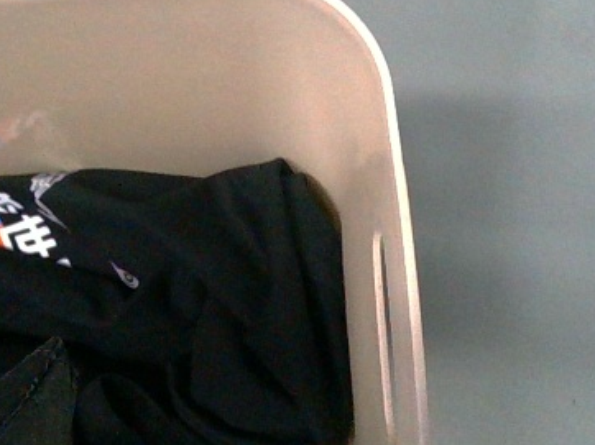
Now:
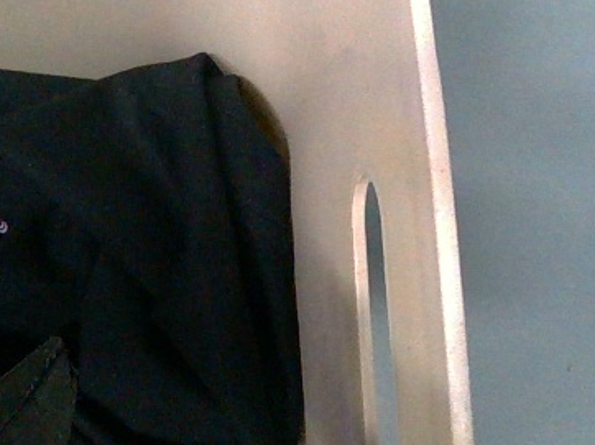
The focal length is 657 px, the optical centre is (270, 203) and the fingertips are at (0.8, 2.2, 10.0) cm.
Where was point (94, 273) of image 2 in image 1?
[204, 312]
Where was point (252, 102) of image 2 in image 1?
[314, 191]
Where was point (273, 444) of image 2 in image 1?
[331, 427]
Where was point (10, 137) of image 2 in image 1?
[149, 217]
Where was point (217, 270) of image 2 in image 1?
[291, 307]
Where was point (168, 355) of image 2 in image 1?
[256, 369]
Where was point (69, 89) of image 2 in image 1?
[186, 184]
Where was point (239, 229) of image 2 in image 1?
[306, 279]
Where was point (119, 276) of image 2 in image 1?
[222, 314]
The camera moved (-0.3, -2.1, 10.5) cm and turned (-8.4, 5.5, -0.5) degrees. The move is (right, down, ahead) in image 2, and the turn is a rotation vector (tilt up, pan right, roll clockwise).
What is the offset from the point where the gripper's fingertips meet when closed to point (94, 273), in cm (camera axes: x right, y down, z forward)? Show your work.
Match in image 1: (204, 312)
Lens distortion: small
Corrected for the turn = (204, 312) rotated by (8.4, -5.5, 0.5) degrees = (140, 215)
Disparity in y = 215 − 273 = -58 px
Pixels from centre = 215 − 203 = 12 px
Depth = (focal length × move down − pixels from centre × move ahead) / disparity = (657 × (-2.1) − 12 × 10.5) / (-58) = (-1379.7 − 126) / (-58) = -1505.7 / (-58) = 26.0 cm
Right of the camera = (x − centre x) × depth / focal length = (94 − 270) × 26.0 / 657 = -7.0 cm
Down from the camera = (y − centre y) × depth / focal length = (273 − 203) × 26.0 / 657 = 2.8 cm
From the fingertips = (right, down, depth) − fingertips = (-7.0, 2.8, 26.0) − (0.8, 2.2, 10.0) = (-7.8, 0.6, 16.0) cm
Between the fingers? no
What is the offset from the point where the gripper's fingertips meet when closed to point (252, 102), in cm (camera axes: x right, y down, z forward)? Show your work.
Match in image 1: (314, 191)
Lens distortion: small
Corrected for the turn = (314, 191) rotated by (8.4, -5.5, 0.5) degrees = (251, 94)
Disparity in y = 94 − 102 = -8 px, too small to triangulate
Depth by eye ≈ 25.3 cm
Right of the camera = (x − centre x) × depth / focal length = (252 − 270) × 25.3 / 657 = -0.7 cm
Down from the camera = (y − centre y) × depth / focal length = (102 − 203) × 25.3 / 657 = -3.9 cm
From the fingertips = (right, down, depth) − fingertips = (-0.7, -3.9, 25.3) − (0.8, 2.2, 10.0) = (-1.5, -6.1, 15.3) cm
Between the fingers? no
